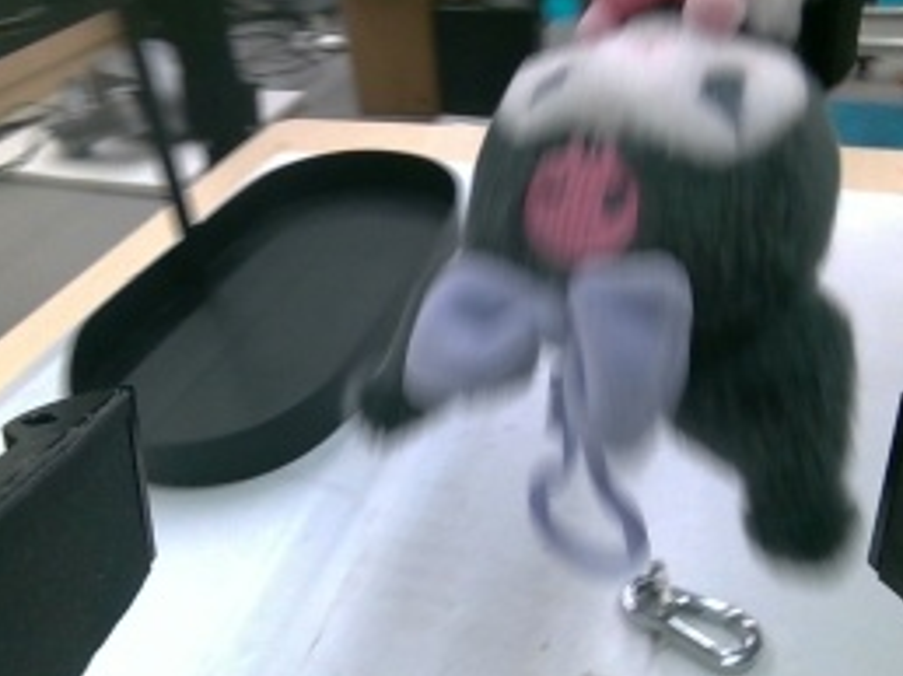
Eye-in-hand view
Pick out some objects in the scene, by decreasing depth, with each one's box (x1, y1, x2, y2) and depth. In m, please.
black oval tray: [66, 151, 458, 487], 0.425 m
metal carabiner clip: [620, 560, 763, 672], 0.273 m

